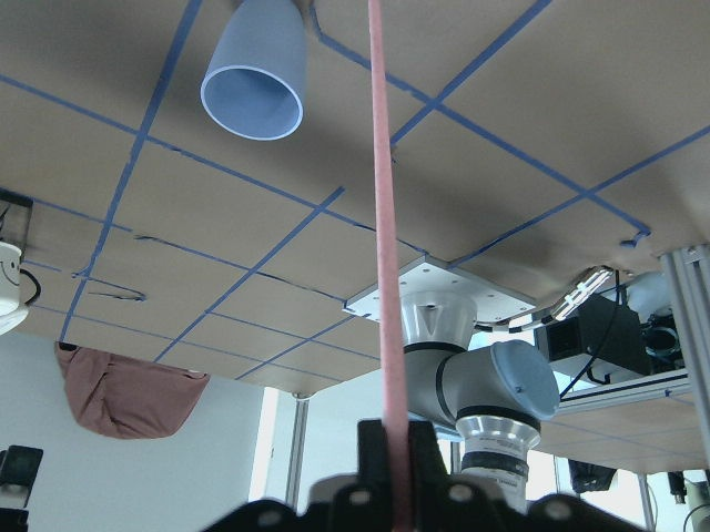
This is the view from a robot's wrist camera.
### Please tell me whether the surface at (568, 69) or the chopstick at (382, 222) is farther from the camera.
The surface at (568, 69)

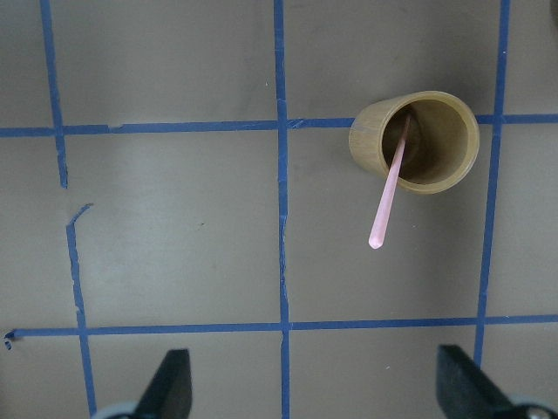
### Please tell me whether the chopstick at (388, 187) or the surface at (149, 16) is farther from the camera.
The surface at (149, 16)

